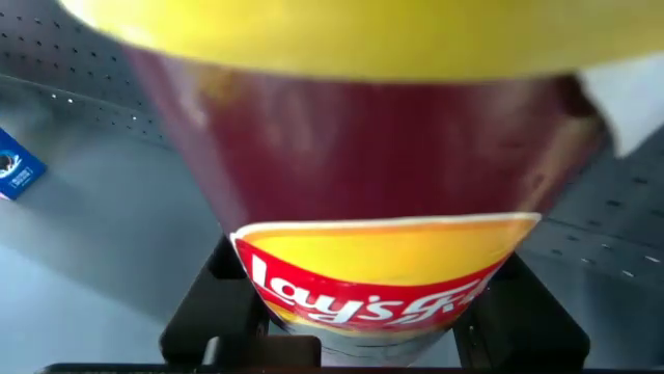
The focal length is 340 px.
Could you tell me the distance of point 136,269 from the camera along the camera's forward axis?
0.339 meters

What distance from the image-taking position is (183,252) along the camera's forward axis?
0.346m

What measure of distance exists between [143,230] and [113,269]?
4.8 cm

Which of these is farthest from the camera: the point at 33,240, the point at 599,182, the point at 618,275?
the point at 33,240

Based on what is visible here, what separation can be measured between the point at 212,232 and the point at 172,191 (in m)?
0.081

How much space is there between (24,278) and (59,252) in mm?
36

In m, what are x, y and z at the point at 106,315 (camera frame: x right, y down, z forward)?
(-0.208, 0.119, 0.311)

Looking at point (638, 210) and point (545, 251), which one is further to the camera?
point (545, 251)

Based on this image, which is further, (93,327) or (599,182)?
(93,327)

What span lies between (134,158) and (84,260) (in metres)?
0.126

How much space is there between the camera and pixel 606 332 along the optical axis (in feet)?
0.887

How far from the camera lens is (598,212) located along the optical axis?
250 millimetres

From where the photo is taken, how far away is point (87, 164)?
41.5 cm

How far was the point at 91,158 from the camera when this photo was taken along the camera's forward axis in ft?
1.363

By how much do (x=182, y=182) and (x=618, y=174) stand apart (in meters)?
0.407

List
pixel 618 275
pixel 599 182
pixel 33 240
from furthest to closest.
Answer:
pixel 33 240, pixel 618 275, pixel 599 182

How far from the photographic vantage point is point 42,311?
31.7 centimetres

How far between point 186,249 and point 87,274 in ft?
0.329

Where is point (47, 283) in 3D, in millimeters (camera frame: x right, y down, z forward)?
(-284, 96, 335)

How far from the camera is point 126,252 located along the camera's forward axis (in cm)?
35.2

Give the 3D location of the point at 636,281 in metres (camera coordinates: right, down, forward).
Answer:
(0.262, 0.081, 0.287)

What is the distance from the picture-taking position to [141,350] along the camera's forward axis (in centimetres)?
28.9
